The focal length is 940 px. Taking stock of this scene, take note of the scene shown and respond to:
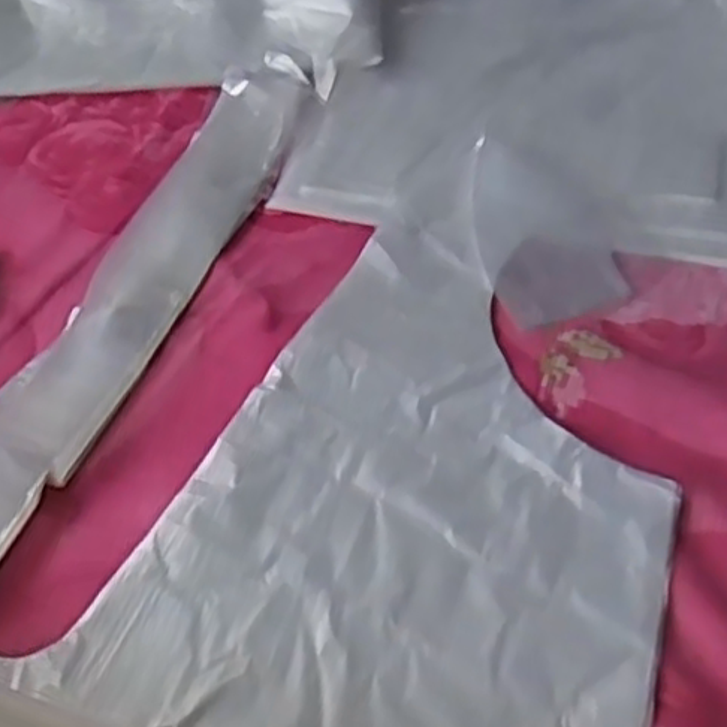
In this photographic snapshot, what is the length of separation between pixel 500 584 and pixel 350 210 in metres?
0.23

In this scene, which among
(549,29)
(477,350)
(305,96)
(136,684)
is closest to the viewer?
(136,684)

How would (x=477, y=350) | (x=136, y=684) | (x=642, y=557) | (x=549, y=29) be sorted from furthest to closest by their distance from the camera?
(x=549, y=29)
(x=477, y=350)
(x=642, y=557)
(x=136, y=684)

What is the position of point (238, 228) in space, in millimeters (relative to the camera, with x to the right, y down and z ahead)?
(-69, -75, 514)

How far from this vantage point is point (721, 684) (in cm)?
35.3

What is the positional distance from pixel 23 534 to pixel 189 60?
34.2 centimetres

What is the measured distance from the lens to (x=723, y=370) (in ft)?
1.48

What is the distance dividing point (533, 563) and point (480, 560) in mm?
20

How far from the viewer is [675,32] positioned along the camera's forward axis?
2.070ft

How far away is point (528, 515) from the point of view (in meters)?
0.40

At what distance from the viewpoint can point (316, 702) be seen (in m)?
0.34

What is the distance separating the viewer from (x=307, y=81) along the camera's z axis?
58.0 centimetres

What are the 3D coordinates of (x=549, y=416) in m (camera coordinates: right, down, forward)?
(0.082, 0.023, 0.426)

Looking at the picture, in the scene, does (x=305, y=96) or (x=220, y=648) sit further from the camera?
(x=305, y=96)

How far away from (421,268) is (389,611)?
0.19 meters

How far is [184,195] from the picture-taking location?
0.52 meters

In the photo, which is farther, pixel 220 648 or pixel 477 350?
pixel 477 350

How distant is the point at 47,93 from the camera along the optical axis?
59.0cm

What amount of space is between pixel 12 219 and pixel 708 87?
1.408 ft

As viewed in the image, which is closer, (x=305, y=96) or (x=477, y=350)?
(x=477, y=350)

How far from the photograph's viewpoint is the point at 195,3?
626 millimetres

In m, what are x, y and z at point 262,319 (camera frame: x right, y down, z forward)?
(-0.050, -0.022, 0.458)

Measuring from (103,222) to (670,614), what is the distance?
0.34 m
